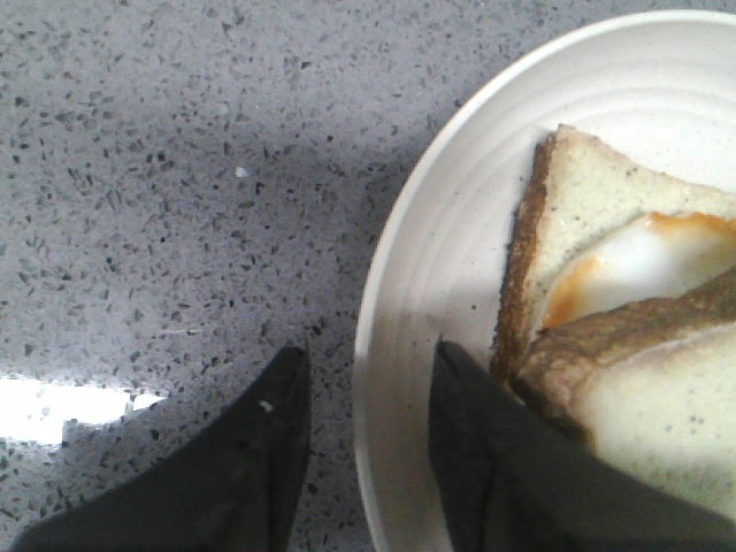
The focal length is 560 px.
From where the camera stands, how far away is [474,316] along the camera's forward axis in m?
0.154

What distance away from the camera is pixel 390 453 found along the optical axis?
13.1cm

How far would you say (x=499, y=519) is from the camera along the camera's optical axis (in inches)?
2.95

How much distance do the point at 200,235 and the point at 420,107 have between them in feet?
0.230

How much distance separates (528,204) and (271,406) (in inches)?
3.67

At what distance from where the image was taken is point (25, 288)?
0.135 m

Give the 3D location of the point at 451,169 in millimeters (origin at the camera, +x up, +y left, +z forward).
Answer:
(20, -21, 142)

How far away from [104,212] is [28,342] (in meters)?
0.035

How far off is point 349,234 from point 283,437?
0.072 meters

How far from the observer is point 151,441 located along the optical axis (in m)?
0.137

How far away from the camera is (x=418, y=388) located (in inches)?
5.74

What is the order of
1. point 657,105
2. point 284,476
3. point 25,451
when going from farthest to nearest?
1. point 657,105
2. point 25,451
3. point 284,476

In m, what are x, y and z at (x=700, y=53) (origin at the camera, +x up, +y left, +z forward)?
(0.054, -0.092, 0.157)

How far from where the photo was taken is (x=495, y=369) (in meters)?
0.148

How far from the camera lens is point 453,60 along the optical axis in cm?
16.4

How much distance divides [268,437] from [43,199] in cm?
9.4

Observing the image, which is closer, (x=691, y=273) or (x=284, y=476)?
(x=284, y=476)

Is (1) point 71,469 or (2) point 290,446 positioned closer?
(2) point 290,446

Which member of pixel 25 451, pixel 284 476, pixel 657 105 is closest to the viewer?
pixel 284 476

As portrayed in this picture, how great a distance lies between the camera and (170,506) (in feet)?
0.208

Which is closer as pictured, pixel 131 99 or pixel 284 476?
pixel 284 476

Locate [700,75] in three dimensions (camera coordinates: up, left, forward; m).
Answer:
(0.050, -0.094, 0.162)

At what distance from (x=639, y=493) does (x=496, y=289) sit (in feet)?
0.304
